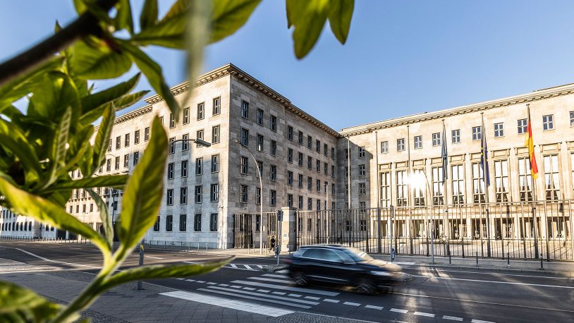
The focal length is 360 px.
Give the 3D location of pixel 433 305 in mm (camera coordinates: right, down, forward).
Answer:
(4585, 4527, 11550)

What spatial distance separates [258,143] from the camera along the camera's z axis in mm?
41229

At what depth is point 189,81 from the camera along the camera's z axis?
9.6 inches

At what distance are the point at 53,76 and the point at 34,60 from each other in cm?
21

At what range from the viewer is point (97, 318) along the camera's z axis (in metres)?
9.07

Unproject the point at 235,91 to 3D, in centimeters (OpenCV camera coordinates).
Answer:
(-545, -745, 3834)

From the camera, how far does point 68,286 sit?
13.8m

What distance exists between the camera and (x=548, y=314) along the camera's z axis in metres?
10.7

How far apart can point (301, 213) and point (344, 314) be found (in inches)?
1195

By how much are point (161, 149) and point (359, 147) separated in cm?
5722

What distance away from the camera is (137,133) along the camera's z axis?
4674cm

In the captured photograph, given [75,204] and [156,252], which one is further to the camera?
[75,204]

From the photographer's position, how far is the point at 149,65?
508mm

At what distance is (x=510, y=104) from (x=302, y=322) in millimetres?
45137

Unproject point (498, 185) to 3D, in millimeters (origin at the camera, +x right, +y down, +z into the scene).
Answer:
(25353, 2909, 44284)

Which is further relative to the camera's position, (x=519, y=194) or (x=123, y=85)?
(x=519, y=194)

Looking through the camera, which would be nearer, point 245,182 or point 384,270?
point 384,270

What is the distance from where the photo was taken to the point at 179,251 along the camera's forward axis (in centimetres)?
3361

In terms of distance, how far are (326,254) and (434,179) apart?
3832 centimetres

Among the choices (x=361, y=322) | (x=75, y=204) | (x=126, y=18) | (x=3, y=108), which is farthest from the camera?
(x=75, y=204)

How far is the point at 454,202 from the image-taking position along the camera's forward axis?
46.1 metres

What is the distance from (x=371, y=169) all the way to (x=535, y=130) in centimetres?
2020

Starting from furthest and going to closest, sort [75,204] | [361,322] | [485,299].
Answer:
[75,204]
[485,299]
[361,322]
